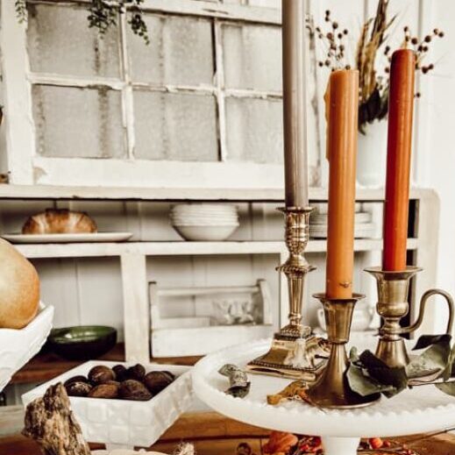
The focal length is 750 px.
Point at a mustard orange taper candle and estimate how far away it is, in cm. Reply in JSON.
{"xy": [341, 181], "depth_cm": 64.6}
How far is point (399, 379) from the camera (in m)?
0.667
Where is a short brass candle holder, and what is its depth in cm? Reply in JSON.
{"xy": [337, 357], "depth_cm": 70.1}
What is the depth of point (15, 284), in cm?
72.4
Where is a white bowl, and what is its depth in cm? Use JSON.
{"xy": [125, 412], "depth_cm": 75.2}
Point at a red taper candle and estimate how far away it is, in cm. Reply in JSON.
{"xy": [398, 158], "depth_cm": 68.0}
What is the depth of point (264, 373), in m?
0.816
